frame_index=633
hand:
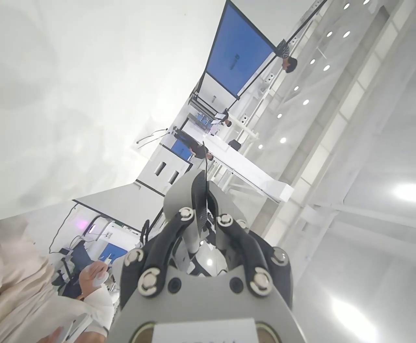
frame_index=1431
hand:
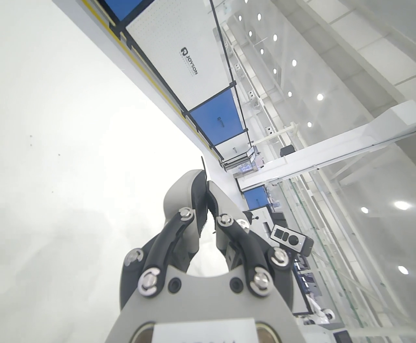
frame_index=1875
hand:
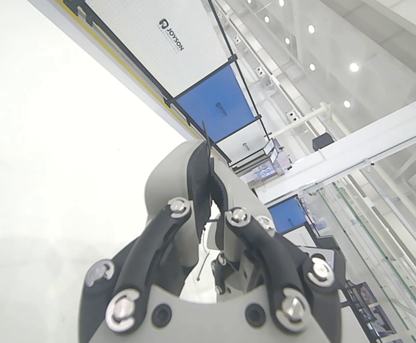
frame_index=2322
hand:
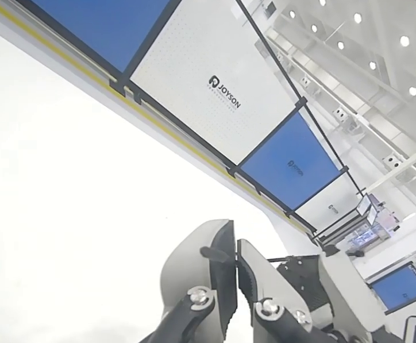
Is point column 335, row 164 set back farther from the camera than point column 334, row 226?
No.

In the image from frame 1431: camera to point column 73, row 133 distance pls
~0.7 feet.

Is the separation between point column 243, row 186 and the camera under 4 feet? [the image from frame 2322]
No.

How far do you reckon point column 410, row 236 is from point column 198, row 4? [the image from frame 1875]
~19.0 feet.

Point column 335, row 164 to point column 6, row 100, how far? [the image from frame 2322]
~10.4 feet.

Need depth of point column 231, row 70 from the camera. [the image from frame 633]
~8.4 feet.

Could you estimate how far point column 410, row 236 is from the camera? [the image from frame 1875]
~15.1 feet.

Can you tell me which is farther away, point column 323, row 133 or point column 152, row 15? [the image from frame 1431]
Point column 323, row 133.

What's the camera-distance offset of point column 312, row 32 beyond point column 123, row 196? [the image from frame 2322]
~21.9 feet.

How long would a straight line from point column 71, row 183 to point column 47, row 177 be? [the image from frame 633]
~0.2 feet.

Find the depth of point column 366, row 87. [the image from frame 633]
~11.8 feet.

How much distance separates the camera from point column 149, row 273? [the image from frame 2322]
~0.9 feet.

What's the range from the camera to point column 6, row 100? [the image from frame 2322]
~1.0 feet.

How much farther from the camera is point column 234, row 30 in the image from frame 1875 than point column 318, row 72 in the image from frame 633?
4.9 feet.

